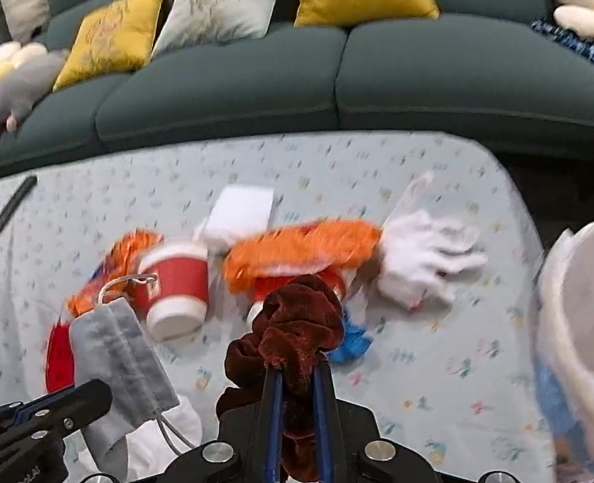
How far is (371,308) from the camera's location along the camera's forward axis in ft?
1.07

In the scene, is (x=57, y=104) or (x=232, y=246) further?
(x=57, y=104)

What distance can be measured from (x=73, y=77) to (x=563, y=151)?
156.9cm

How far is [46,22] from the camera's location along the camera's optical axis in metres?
1.45

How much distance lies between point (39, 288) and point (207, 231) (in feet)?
0.84

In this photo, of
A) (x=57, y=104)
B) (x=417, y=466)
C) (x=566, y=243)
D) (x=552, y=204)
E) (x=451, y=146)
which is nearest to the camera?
(x=417, y=466)

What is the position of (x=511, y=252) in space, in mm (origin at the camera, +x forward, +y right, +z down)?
(336, 207, 7)

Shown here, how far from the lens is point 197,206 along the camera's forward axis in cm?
47.2

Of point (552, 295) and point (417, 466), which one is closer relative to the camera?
point (417, 466)

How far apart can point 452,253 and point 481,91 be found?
585mm

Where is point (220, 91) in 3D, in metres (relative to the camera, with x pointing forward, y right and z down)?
(0.907, -0.187, -0.374)

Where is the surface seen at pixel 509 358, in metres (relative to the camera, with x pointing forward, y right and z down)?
(0.266, 0.168, 0.089)

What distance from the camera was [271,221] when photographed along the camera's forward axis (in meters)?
0.42

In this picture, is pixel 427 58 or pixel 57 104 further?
pixel 57 104

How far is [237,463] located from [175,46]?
4.278 ft

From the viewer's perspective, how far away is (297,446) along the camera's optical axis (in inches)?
4.40

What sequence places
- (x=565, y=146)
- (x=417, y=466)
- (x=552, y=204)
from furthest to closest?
(x=552, y=204) > (x=565, y=146) > (x=417, y=466)

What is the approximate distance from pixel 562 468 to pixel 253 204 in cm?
40.5

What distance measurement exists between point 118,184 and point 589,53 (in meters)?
1.16

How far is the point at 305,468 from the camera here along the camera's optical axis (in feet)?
0.37

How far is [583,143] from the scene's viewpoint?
29.12 inches

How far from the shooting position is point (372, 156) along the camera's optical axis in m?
0.48

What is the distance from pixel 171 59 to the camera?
107.9cm
